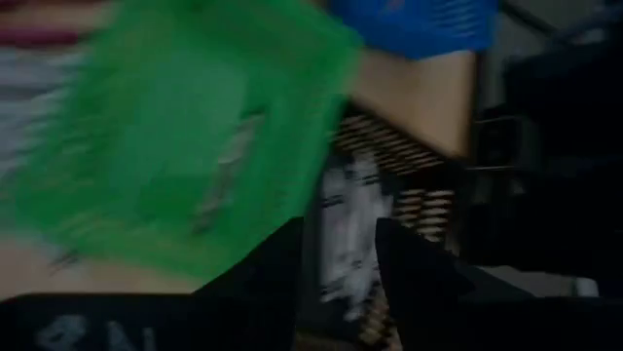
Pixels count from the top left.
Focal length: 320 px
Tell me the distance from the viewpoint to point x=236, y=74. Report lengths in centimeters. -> 20.7 cm
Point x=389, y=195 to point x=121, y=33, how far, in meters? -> 0.204 m
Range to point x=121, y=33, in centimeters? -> 17.4 cm
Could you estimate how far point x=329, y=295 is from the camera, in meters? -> 0.222 m
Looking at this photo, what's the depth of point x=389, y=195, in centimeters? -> 24.5 cm
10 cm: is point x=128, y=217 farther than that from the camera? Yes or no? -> yes
